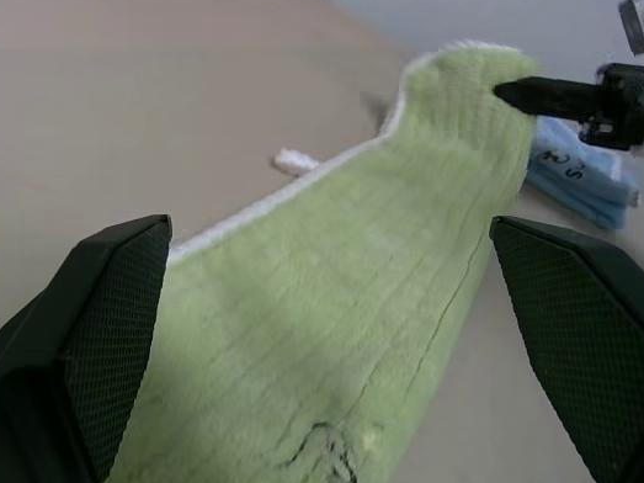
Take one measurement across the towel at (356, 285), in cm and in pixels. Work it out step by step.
True size ≈ 13.6 cm
Edges: (214, 227), (460, 328)
Apparent size = √((460 − 214)² + (328 − 227)²) = 266 px
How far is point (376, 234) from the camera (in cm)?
27.8
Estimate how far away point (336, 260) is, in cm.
24.7
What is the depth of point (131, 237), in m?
0.083
